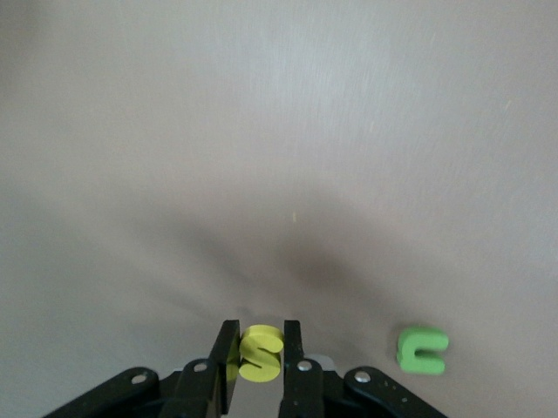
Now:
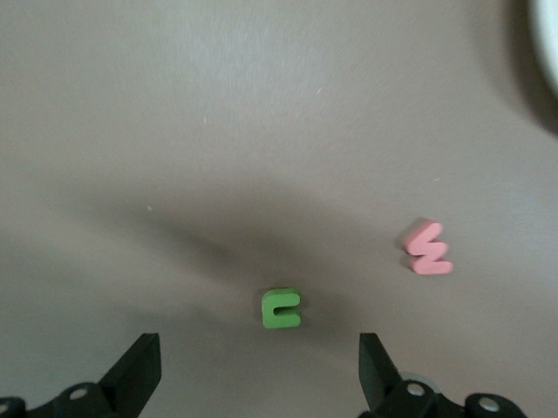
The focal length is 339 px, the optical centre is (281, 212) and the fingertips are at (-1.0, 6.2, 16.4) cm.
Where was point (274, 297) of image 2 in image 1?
[417, 334]
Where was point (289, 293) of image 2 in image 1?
[435, 334]
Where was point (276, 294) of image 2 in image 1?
[420, 333]
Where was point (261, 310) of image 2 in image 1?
[397, 347]
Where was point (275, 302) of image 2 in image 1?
[418, 341]
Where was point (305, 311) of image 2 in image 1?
[446, 358]
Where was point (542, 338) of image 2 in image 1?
out of view
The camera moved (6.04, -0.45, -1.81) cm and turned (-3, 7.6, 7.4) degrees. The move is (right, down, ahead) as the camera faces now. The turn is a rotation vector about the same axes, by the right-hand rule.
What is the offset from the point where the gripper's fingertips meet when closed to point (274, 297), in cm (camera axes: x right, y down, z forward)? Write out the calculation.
In image 1: (417, 334)
Lens distortion: small
Without the rotation = (417, 334) rotated by (3, -7.6, -7.4) degrees = (378, 295)
Parallax in x = 378 - 274 = 104 px
Pixels from centre = 378 - 281 = 97 px
Depth = (focal length * move right - pixels from centre * move ahead) / parallax = (339 * 6.04 - 97 * (-1.81)) / 104 = (2047.56 - (-175.57)) / 104 = 2223.13 / 104 = 21.4 cm
Right of the camera = (x - centre x) * depth / focal length = (274 - 281) * 21.4 / 339 = -0.4 cm
Down from the camera = (y - centre y) * depth / focal length = (297 - 212) * 21.4 / 339 = 5.4 cm
Offset = (right, down, depth) - fingertips = (-0.4, 5.4, 21.4) - (-1.0, 6.2, 16.4) = (0.6, -0.8, 5.0) cm
Between the fingers? no
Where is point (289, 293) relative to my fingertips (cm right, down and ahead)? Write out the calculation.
In image 1: (435, 334)
Lens distortion: small
Without the rotation = (435, 334) rotated by (3, -7.6, -7.4) degrees = (394, 292)
Parallax in x = 394 - 289 = 105 px
Pixels from centre = 394 - 281 = 113 px
Depth = (focal length * move right - pixels from centre * move ahead) / parallax = (339 * 6.04 - 113 * (-1.81)) / 105 = (2047.56 - (-204.53)) / 105 = 2252.09 / 105 = 21.4 cm
Right of the camera = (x - centre x) * depth / focal length = (289 - 281) * 21.4 / 339 = 0.5 cm
Down from the camera = (y - centre y) * depth / focal length = (293 - 212) * 21.4 / 339 = 5.1 cm
Offset = (right, down, depth) - fingertips = (0.5, 5.1, 21.4) - (-1.0, 6.2, 16.4) = (1.5, -1.1, 5.0) cm
Between the fingers? no
